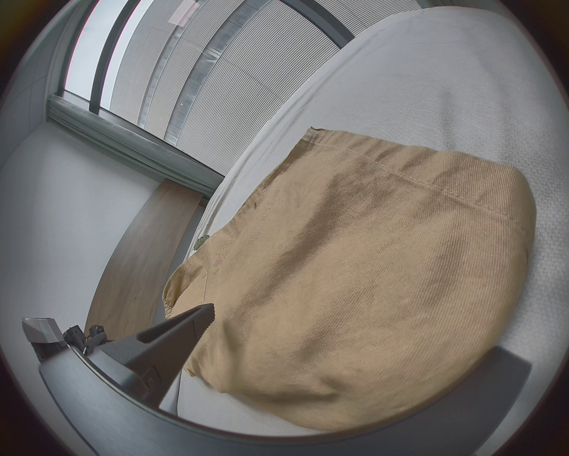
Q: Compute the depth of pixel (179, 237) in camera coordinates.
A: 974 millimeters
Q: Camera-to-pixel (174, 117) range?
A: 837 millimeters
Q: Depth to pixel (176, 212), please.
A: 1053 millimeters
